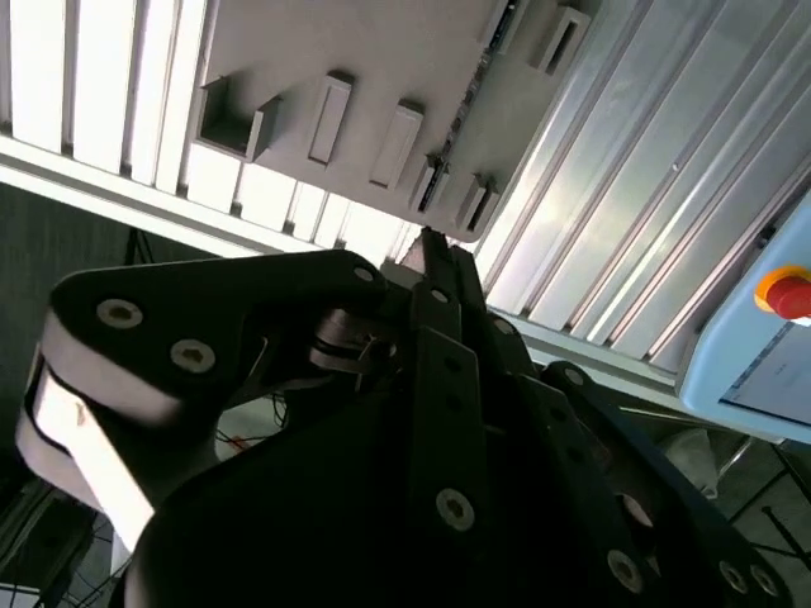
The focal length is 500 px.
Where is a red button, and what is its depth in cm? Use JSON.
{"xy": [790, 294], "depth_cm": 33.4}
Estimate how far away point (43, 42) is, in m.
0.311
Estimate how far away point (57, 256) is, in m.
1.325
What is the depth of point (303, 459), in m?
0.072
